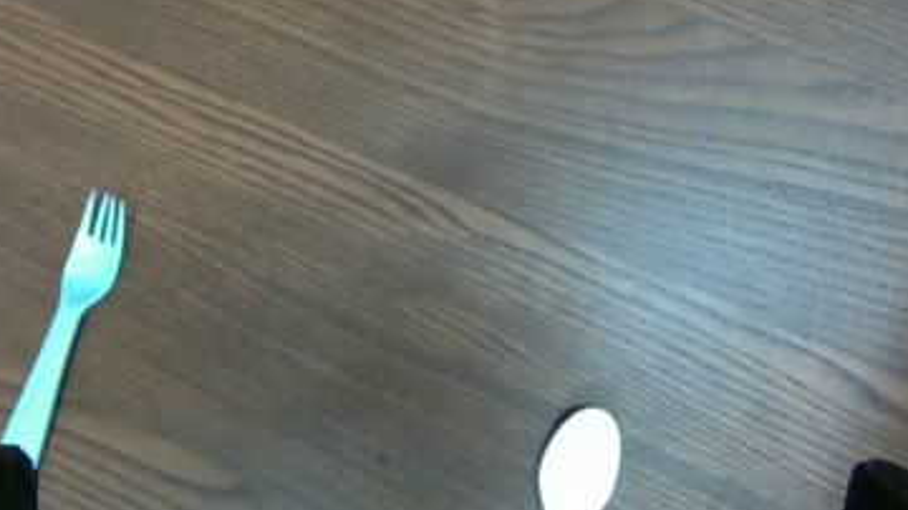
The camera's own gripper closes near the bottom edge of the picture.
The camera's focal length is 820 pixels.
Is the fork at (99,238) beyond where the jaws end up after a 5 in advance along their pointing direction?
yes
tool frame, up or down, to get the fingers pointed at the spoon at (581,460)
down
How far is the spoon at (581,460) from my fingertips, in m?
about 0.286 m
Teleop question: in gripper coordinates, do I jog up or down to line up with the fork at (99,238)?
down
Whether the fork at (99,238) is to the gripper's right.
no
